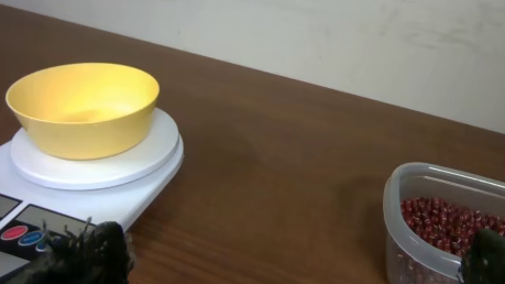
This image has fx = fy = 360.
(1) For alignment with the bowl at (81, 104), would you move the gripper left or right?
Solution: left
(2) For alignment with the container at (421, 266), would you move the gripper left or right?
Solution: right
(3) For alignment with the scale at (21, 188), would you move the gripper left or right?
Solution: left
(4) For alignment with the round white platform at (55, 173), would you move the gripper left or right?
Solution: left
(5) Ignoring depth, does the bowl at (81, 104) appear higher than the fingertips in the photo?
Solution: yes
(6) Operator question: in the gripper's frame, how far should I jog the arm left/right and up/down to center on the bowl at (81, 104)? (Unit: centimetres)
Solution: left 22.7 centimetres, down 7.2 centimetres
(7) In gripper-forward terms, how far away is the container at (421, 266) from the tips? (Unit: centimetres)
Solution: 11.0 centimetres
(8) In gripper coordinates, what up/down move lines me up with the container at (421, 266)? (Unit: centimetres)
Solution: down 12.9 centimetres
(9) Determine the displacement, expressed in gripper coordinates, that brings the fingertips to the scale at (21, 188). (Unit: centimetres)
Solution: left 22.8 centimetres, down 10.4 centimetres, forward 16.3 centimetres
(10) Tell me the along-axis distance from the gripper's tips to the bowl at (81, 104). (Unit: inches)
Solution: 10.3 inches
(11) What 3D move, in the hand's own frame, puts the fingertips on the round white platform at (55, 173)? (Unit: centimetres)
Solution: left 20.3 centimetres, down 9.5 centimetres, forward 17.1 centimetres
